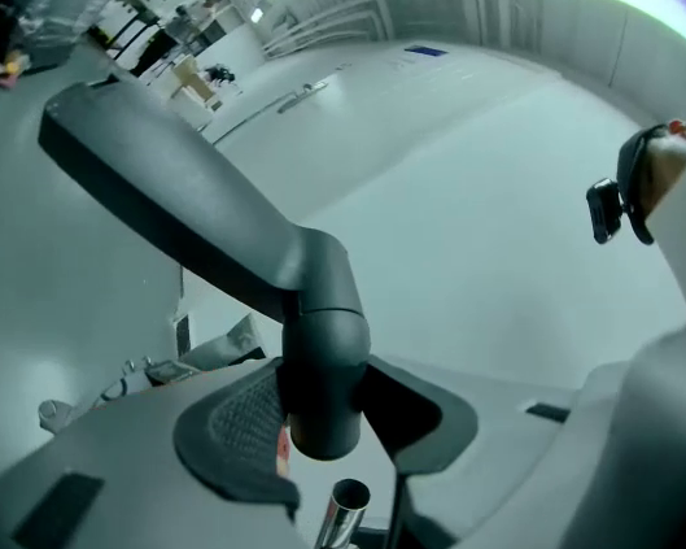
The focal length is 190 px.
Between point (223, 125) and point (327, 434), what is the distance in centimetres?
237.1

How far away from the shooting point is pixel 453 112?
51.4 centimetres

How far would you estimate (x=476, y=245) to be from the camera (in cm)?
36.7

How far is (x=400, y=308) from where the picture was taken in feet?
1.246

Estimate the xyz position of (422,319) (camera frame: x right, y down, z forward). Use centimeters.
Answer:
(15.1, 8.7, 35.9)

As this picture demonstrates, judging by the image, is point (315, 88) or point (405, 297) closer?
point (405, 297)

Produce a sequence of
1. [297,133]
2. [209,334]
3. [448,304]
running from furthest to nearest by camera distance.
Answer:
[297,133], [209,334], [448,304]

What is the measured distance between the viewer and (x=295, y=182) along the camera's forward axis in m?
0.625

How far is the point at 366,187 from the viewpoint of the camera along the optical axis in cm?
51.4

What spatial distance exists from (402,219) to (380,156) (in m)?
0.251

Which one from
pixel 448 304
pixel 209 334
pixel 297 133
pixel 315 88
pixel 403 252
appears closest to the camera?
pixel 448 304

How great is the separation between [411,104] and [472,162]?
0.395 meters

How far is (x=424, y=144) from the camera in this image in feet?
1.645

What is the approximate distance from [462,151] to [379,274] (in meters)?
0.434

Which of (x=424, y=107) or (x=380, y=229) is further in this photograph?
(x=424, y=107)

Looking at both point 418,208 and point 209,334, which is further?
point 209,334

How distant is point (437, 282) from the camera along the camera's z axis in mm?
372

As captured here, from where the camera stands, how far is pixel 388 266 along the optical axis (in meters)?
0.417

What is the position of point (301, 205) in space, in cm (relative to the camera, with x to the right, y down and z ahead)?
(-12.6, -21.2, 57.0)

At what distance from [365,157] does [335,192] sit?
0.523ft

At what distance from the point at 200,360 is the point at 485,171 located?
0.881 m

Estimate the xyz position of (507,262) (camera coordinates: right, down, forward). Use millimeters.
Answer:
(331, -20, 335)

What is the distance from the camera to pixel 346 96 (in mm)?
755
